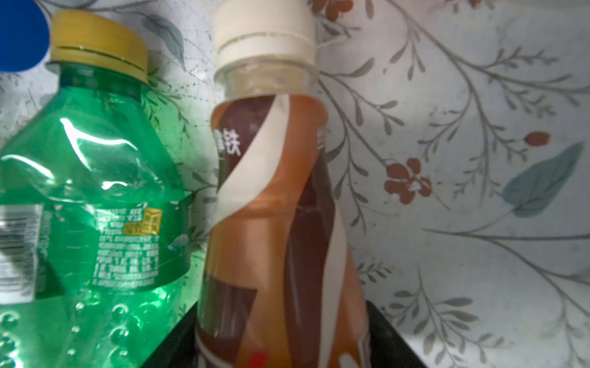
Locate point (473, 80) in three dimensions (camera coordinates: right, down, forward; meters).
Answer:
(0.069, -0.038, 0.093)

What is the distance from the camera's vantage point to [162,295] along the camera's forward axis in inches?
3.51

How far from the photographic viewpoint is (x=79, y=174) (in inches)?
3.17

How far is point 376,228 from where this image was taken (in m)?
0.104

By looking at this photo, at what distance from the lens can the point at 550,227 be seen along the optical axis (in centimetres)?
9.8

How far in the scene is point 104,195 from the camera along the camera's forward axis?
84 mm

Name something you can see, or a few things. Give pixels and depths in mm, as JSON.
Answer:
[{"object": "white cap", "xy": [265, 28], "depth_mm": 62}, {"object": "green bottle", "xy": [83, 212], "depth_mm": 84}]

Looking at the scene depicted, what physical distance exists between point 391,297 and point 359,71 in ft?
0.308

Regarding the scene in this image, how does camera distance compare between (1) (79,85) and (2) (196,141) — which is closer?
(1) (79,85)

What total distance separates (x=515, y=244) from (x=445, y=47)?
8.0 centimetres

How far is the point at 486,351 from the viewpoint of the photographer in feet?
0.353

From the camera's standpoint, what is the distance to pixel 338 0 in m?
0.093

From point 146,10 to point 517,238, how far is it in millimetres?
183

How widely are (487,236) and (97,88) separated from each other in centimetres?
16.3

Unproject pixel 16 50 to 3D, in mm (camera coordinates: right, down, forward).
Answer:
(-104, -47, 82)

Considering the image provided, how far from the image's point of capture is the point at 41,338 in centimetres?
7.7
